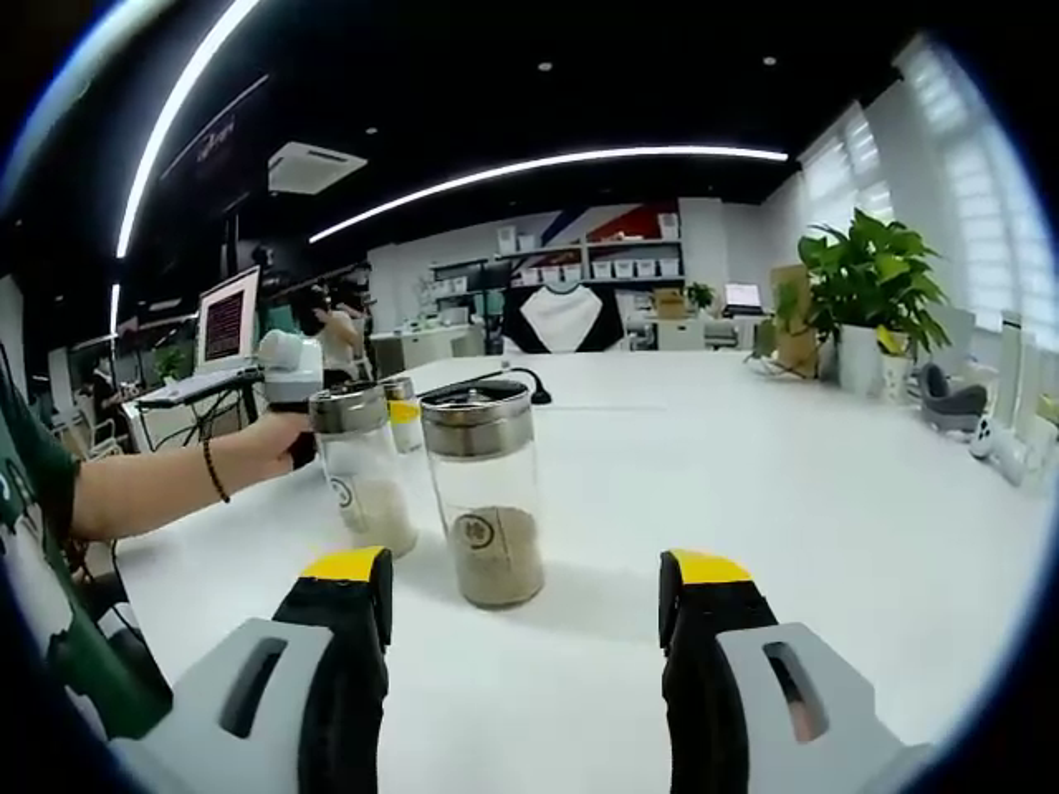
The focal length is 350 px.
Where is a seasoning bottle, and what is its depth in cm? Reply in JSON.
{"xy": [475, 422], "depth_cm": 14.4}
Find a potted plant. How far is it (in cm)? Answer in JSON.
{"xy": [700, 293], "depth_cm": 278.5}
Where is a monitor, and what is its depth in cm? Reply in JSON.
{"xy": [240, 296], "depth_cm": 61.4}
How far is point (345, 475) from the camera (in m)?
0.20
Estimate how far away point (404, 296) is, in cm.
570.1
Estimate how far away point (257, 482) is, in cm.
26.7
